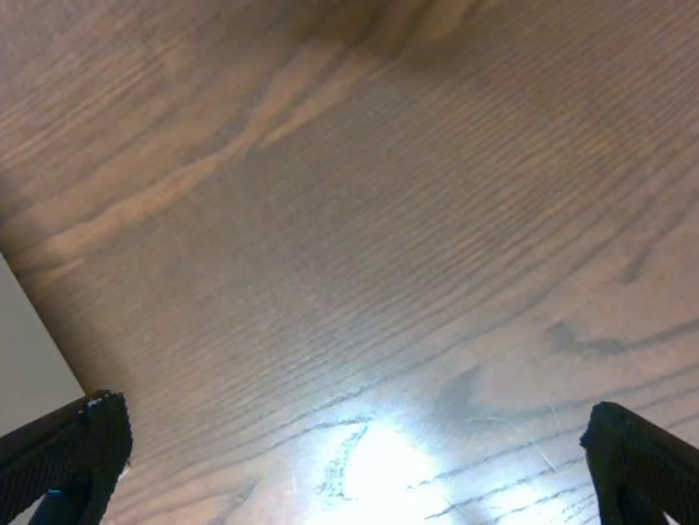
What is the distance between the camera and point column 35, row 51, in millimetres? 317 mm
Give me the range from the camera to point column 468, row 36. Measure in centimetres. 28.4 cm
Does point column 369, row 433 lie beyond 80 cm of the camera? no
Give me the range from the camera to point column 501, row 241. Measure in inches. 11.4 in
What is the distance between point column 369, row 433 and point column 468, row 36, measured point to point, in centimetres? 24.9 cm
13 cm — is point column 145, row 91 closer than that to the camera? no
